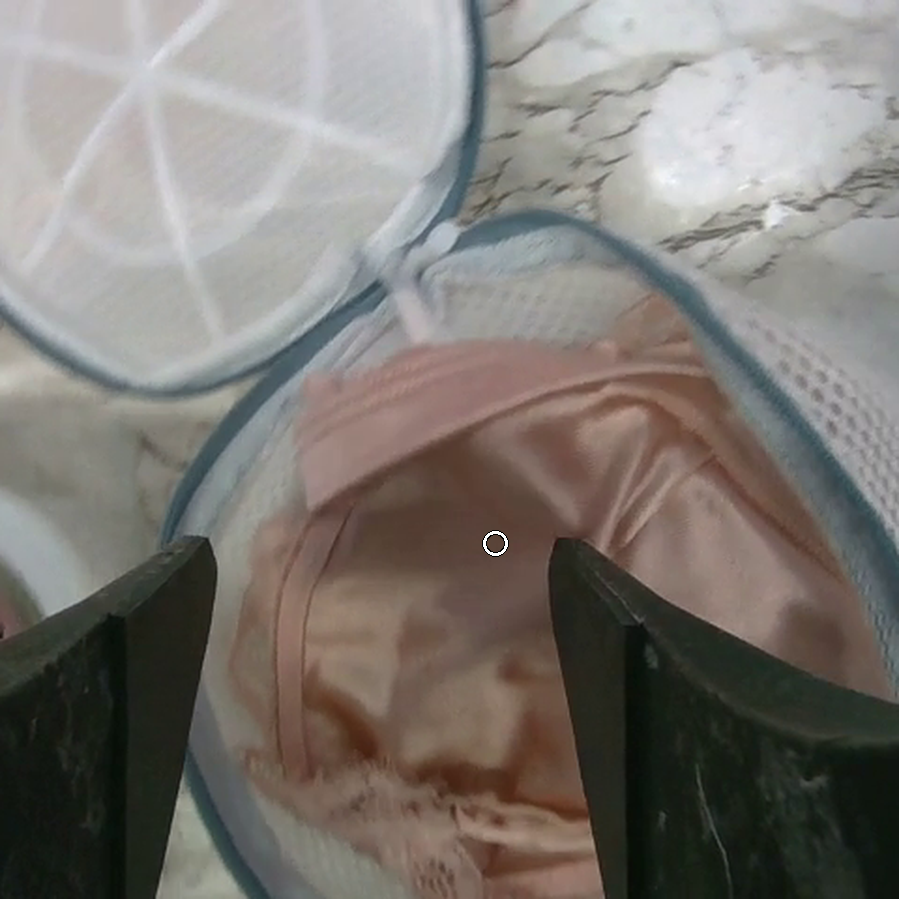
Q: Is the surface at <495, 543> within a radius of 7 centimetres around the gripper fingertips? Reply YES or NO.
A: YES
